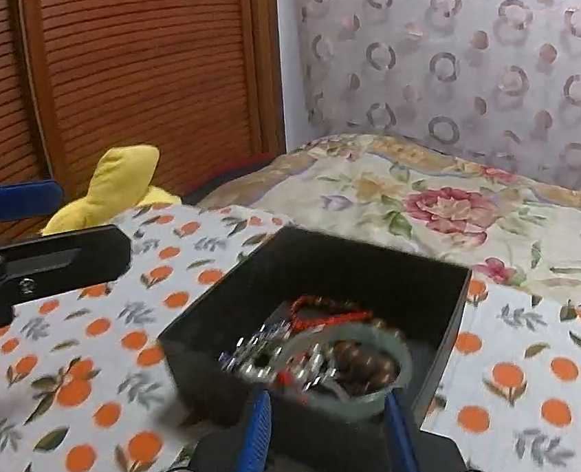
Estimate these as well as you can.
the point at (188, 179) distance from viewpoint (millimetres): 1171
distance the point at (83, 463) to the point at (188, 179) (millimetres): 1030
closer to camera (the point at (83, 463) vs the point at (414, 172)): point at (83, 463)
